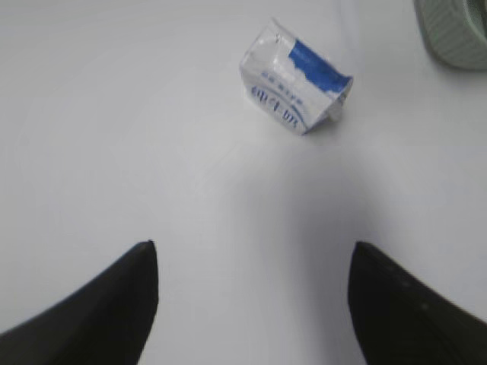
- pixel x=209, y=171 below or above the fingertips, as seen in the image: above
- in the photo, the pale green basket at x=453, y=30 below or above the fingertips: above
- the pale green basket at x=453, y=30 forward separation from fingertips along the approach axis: 190 millimeters
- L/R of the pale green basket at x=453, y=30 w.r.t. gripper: right
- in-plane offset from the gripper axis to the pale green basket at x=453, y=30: 147 millimeters right, 73 millimeters up
